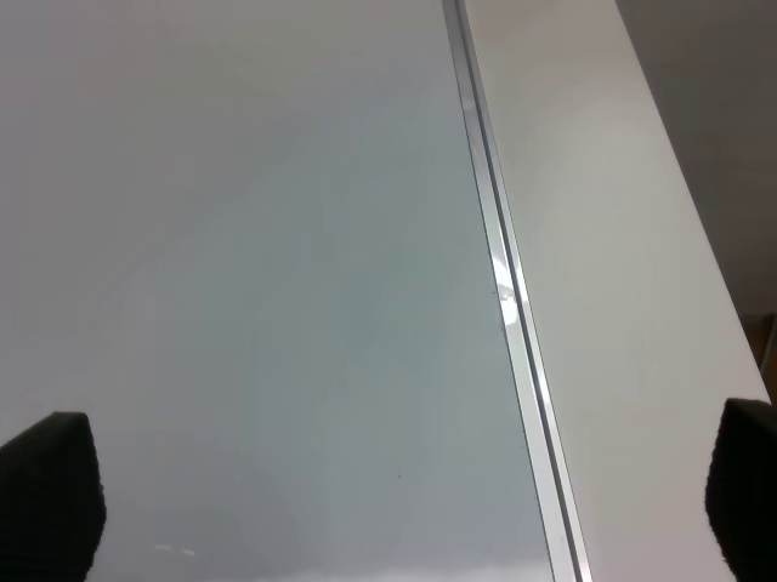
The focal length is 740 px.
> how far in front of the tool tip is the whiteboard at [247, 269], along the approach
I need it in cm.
about 35.4 centimeters
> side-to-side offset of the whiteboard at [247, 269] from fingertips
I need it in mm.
left by 86 millimeters
